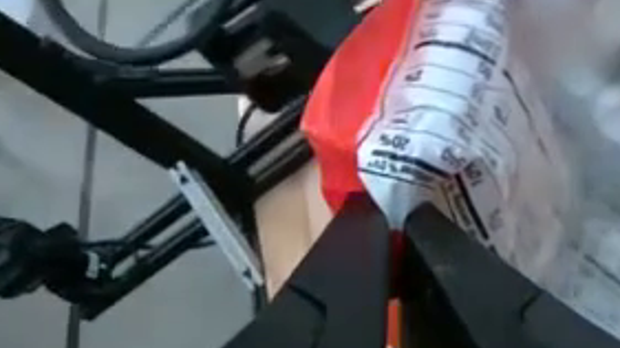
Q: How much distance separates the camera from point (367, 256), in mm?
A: 84 mm, roughly.
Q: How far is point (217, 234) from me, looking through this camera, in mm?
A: 764 mm.
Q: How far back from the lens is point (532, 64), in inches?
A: About 5 in from the camera.
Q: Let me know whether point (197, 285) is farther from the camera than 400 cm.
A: No
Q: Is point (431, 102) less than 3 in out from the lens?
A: No
